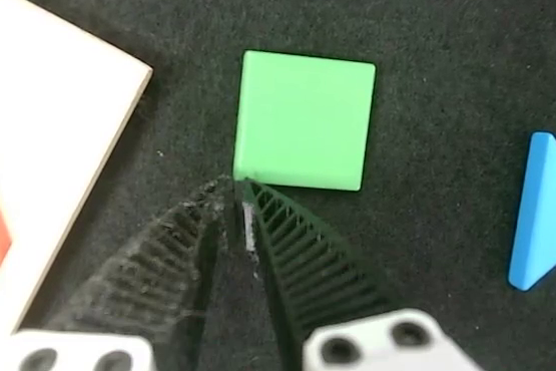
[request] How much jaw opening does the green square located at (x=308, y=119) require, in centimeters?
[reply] 3.7 cm
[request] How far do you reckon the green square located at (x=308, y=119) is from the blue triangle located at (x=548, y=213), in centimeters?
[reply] 7.8 cm
